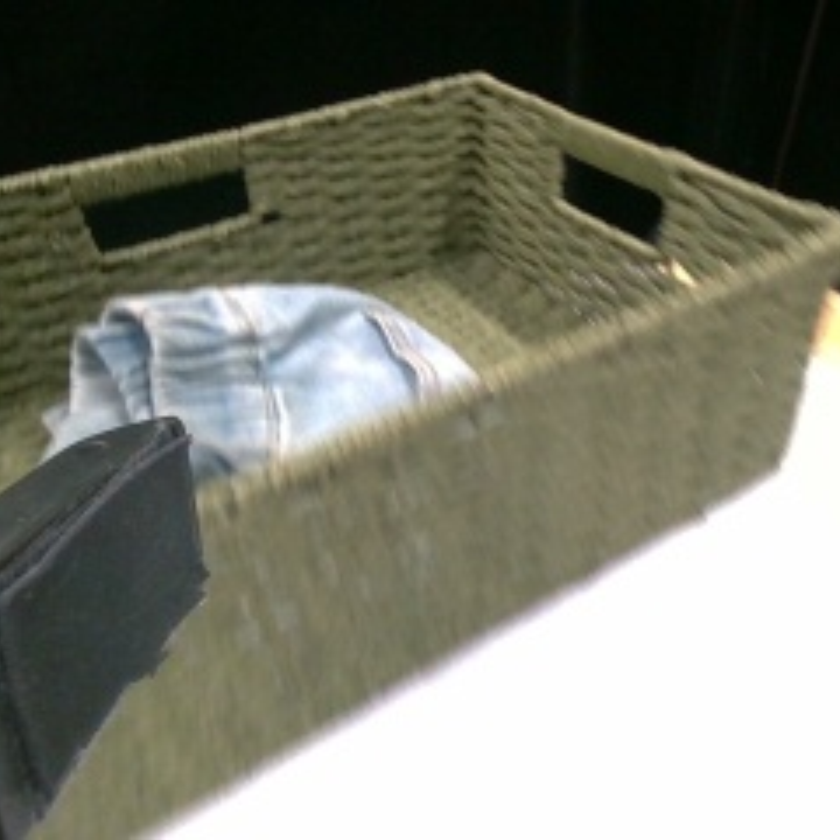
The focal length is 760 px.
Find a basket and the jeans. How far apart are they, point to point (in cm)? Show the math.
Basket: at (400, 533), depth ~ 22.8 cm
Jeans: at (274, 362), depth ~ 33.0 cm
Offset across the image ~ 9.1 cm
Depth offset = 33.0 - 22.8 = 10.2 cm
Distance = sqrt(offset across the image**2 + depth offset**2) = sqrt(9.1**2 + 10.2**2) = 13.7 cm
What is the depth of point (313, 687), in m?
0.243
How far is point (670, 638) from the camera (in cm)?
28.6
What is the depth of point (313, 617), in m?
0.226
